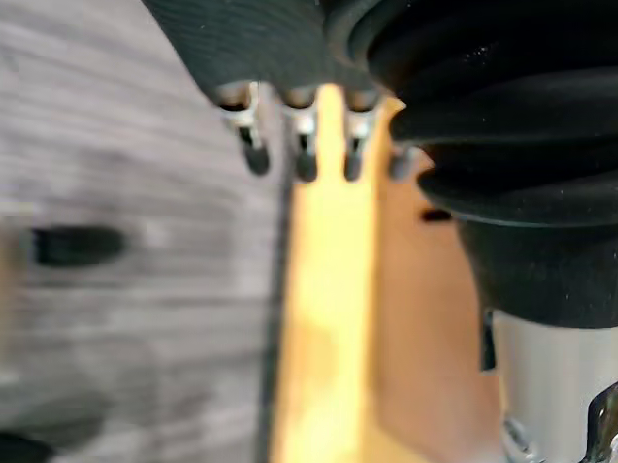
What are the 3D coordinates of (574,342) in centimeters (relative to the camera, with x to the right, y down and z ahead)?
(5.9, 2.5, 6.5)

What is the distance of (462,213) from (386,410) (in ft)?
1.813

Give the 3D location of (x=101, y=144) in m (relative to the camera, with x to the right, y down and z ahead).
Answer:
(-0.328, -0.137, 0.490)

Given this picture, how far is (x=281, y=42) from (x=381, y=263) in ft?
1.625

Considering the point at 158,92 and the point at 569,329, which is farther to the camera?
the point at 158,92

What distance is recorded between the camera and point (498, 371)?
87mm

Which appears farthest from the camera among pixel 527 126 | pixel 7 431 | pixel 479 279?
pixel 7 431

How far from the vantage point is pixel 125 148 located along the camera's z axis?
50.8cm

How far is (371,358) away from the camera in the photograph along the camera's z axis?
21.38 inches

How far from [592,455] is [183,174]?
59.6cm

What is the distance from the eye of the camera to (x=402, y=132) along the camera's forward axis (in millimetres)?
76

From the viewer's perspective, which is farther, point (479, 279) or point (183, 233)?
point (183, 233)

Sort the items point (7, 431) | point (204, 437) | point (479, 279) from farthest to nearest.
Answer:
point (204, 437)
point (7, 431)
point (479, 279)

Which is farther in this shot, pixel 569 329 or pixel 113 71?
pixel 113 71

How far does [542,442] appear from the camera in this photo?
0.262 ft

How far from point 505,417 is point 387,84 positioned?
0.106m

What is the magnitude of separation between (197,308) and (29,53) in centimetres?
45.9

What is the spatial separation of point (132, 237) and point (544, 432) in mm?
565

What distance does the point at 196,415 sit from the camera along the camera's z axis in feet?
1.840

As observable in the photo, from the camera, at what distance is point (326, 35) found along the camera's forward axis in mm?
78

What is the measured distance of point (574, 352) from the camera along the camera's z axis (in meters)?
0.065

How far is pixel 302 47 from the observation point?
0.306ft

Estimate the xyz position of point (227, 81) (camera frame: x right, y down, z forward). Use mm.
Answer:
(-28, -52, 107)
